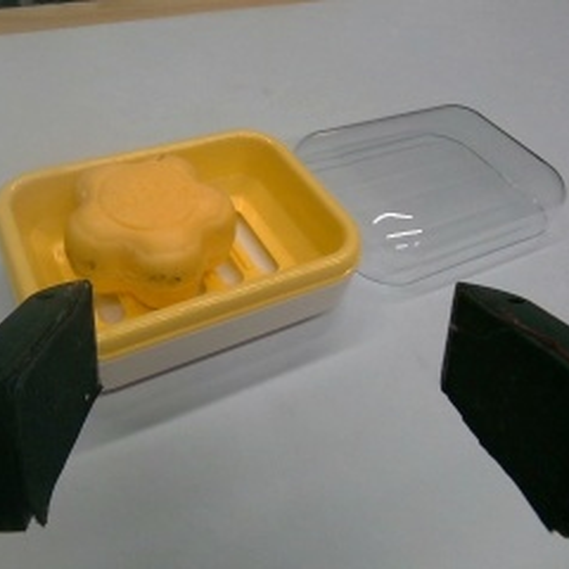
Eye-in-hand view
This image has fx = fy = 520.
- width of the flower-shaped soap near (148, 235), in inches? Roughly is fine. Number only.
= 2
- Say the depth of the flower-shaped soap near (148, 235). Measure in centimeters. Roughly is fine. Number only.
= 18
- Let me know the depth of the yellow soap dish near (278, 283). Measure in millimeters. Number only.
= 182
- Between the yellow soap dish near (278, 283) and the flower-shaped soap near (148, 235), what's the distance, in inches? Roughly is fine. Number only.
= 2
